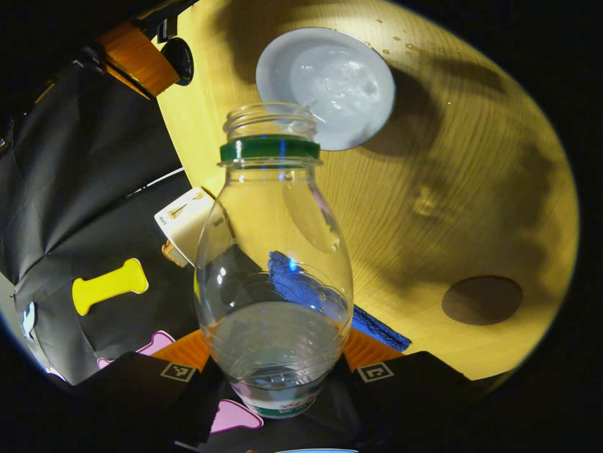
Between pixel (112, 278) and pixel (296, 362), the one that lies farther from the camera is pixel (112, 278).
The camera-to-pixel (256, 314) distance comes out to 2.6 inches.
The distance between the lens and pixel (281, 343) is 2.6 inches.
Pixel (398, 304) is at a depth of 8.9 inches.
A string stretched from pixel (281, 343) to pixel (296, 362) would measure 0.6 inches.
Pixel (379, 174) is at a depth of 5.6 inches.
